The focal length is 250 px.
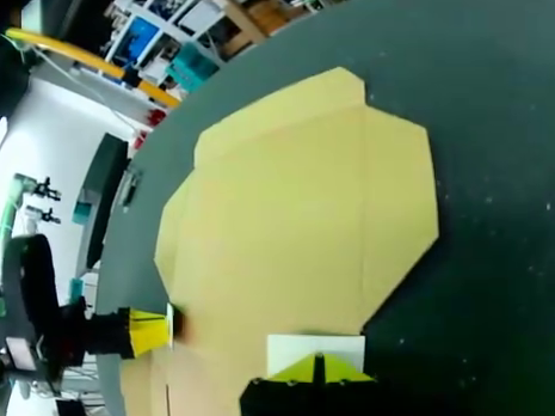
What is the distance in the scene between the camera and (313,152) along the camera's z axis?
159 mm

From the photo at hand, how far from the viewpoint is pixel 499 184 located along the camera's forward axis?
0.081 m

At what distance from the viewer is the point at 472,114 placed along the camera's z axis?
0.100 metres

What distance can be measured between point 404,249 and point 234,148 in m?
0.176

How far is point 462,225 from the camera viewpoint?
8.7cm

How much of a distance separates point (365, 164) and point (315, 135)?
4.8 centimetres

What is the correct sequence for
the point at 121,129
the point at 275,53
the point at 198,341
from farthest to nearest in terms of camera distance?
1. the point at 121,129
2. the point at 275,53
3. the point at 198,341

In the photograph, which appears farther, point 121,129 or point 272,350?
point 121,129

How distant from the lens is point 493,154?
0.087 m

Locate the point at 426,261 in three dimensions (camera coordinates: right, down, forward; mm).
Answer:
(64, 21, 92)

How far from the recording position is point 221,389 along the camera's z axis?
138mm

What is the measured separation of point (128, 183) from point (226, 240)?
0.416 metres

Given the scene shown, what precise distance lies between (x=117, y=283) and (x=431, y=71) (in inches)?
20.28

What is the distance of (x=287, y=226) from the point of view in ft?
0.488

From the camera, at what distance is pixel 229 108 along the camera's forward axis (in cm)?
28.4

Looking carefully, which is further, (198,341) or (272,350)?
(198,341)

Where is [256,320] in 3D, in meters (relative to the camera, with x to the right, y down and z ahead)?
(-0.014, 0.067, 0.139)

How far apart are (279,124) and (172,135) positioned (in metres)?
0.296

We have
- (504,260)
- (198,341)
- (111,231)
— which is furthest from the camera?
(111,231)

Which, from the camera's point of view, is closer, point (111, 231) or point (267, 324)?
point (267, 324)

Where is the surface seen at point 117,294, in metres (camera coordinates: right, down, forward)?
(-0.293, 0.133, 0.363)

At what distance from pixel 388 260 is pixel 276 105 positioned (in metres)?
0.162

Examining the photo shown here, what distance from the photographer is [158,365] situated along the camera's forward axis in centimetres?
20.2
